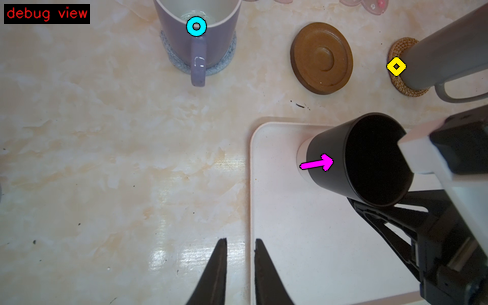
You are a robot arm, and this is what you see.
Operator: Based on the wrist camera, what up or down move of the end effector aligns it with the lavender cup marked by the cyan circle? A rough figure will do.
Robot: 11 cm up relative to the gripper axis.
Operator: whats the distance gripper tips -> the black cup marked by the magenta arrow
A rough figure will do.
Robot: Distance is 14 cm.
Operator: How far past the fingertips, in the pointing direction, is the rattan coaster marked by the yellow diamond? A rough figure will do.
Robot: 28 cm along the approach axis.
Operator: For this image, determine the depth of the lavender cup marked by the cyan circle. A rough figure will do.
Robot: Maybe 16 cm.
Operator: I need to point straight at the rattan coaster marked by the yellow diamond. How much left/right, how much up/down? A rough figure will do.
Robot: Needs 29 cm to the right and 7 cm up to point at the rattan coaster marked by the yellow diamond.
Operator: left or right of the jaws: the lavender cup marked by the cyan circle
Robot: Easy: left.
